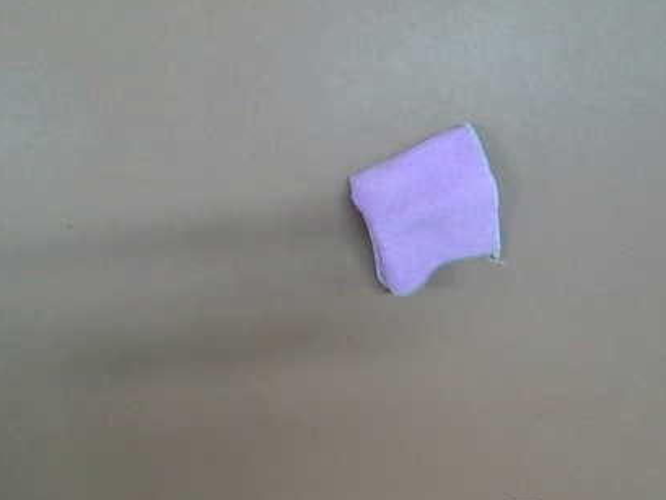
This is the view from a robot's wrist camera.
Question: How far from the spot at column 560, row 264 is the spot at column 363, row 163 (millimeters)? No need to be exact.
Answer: 204 millimeters

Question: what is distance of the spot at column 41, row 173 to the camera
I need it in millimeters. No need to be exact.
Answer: 581 millimeters

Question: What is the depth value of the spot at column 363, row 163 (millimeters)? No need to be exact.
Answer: 567 millimeters

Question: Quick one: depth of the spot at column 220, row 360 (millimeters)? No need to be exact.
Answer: 606 millimeters

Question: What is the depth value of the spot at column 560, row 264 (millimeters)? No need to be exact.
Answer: 573 millimeters

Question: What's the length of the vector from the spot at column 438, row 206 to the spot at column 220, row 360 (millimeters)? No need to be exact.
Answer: 254 millimeters

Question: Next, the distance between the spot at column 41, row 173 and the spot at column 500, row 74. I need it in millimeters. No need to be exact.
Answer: 416 millimeters

